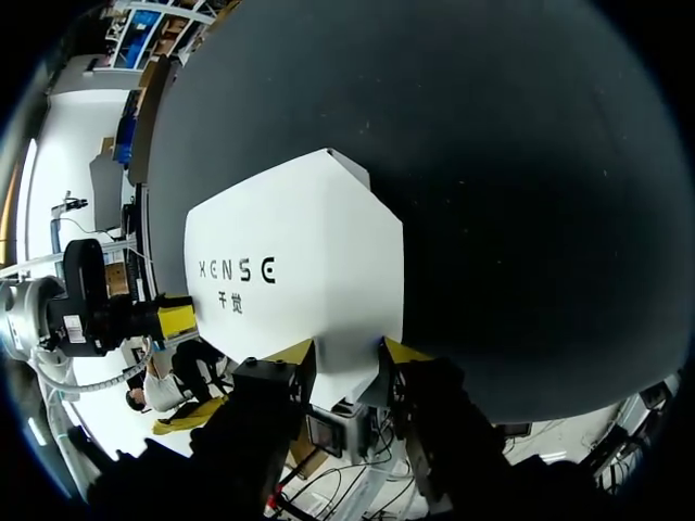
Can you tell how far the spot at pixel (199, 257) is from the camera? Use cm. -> 18.8 centimetres.
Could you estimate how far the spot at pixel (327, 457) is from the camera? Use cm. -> 107.8 centimetres.
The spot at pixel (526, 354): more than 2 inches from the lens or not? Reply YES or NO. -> YES.
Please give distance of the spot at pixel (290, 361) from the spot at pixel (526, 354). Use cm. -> 13.1 centimetres.
